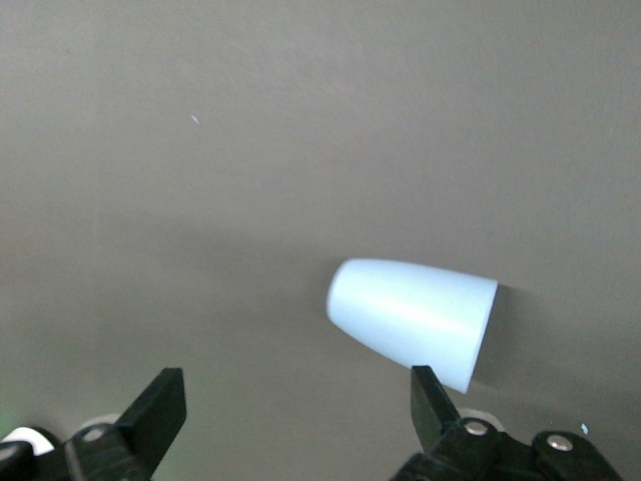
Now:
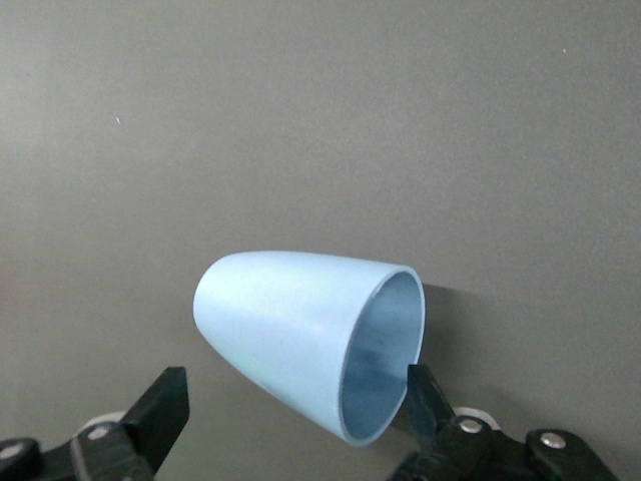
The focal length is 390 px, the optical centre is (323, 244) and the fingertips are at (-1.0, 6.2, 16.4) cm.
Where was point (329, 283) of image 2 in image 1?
[454, 296]
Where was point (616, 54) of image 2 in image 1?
out of view
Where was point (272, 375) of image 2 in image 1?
[416, 357]
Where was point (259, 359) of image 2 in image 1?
[404, 347]
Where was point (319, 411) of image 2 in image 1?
[454, 379]
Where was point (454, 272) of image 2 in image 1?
[521, 277]
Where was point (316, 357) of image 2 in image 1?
[454, 347]
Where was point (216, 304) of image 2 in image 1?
[358, 307]
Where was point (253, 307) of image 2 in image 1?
[395, 312]
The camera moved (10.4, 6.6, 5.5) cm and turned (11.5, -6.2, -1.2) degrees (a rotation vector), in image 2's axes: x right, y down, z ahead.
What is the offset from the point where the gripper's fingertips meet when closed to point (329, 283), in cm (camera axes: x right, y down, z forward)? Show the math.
Match in image 1: (454, 296)
Lens distortion: small
Corrected for the turn = (454, 296) rotated by (-11.5, 6.2, 1.2) degrees = (509, 387)
Disparity in x = 509 - 329 = 180 px
Pixels from centre = 509 - 323 = 186 px
Depth = (focal length × move right - pixels from centre × move ahead) / disparity = (390 × 10.4 - 186 × 5.5) / 180 = (4056 - 1023) / 180 = 3033 / 180 = 16.9 cm
Right of the camera = (x - centre x) × depth / focal length = (329 - 323) × 16.9 / 390 = 0.3 cm
Down from the camera = (y - centre y) × depth / focal length = (283 - 244) × 16.9 / 390 = 1.7 cm
Offset = (right, down, depth) - fingertips = (0.3, 1.7, 16.9) - (-1.0, 6.2, 16.4) = (1.3, -4.5, 0.5) cm
Between the fingers? no
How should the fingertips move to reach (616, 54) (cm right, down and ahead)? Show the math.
Match in image 1: out of view, so can't triangulate
Depth by eye ≈ 16.2 cm
Right of the camera ≈ 12.3 cm
Down from the camera ≈ -8.0 cm
Offset = (right, down, depth) - fingertips = (12.3, -8.0, 16.2) - (-1.0, 6.2, 16.4) = (13.3, -14.2, -0.2) cm
Between the fingers? no
